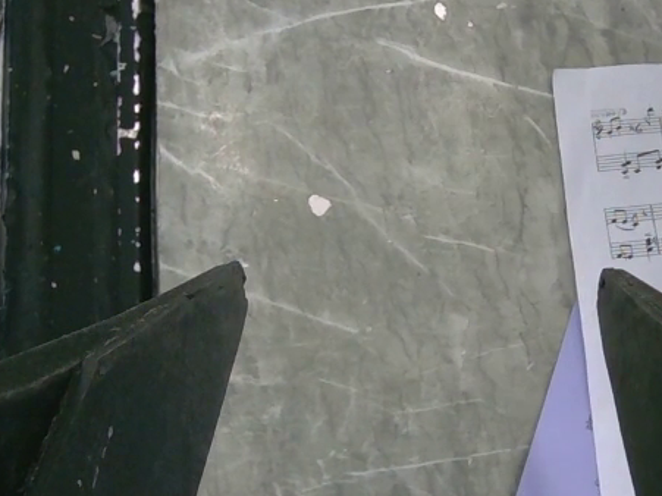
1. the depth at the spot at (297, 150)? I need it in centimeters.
Close to 29.3 cm.
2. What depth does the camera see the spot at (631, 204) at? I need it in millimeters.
Roughly 264 mm from the viewpoint.
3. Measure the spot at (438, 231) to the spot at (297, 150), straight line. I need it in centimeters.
About 7.4 cm.
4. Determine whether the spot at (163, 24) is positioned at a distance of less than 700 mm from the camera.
Yes.
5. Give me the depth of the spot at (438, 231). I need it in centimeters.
Roughly 28.0 cm from the viewpoint.
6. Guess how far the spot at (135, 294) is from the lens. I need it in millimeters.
That's 300 mm.
